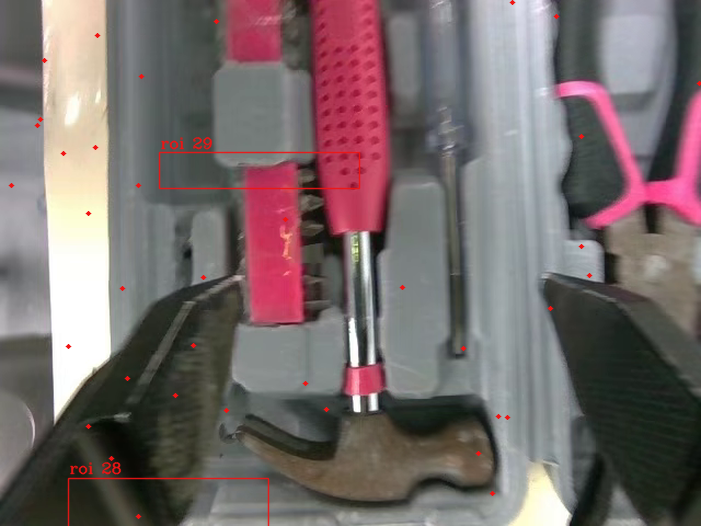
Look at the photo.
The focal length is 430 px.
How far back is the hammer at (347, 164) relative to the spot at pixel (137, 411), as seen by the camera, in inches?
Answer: 2.7 in
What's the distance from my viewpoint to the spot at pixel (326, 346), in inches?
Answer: 5.2 in
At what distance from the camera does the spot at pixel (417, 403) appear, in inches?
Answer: 5.2 in
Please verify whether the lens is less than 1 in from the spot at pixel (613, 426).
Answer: Nope
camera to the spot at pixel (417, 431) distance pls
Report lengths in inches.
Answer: 5.1 in
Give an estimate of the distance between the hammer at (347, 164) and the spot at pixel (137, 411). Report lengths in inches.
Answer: 3.5 in
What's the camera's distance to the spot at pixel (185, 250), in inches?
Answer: 5.2 in
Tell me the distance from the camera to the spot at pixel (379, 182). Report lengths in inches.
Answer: 5.0 in
